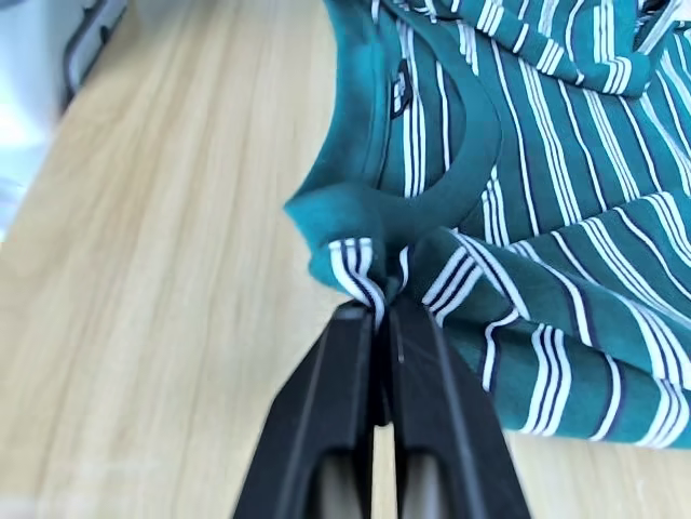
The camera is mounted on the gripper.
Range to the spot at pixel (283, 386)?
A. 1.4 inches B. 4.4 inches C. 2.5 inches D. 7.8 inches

C

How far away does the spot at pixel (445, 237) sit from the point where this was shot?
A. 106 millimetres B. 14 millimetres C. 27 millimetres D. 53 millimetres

A

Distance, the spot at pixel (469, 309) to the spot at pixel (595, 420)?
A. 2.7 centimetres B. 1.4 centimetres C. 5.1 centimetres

C

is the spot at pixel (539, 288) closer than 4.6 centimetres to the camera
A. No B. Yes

A

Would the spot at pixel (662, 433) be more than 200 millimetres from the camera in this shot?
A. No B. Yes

A

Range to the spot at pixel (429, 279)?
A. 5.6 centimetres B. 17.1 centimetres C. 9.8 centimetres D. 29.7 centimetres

C

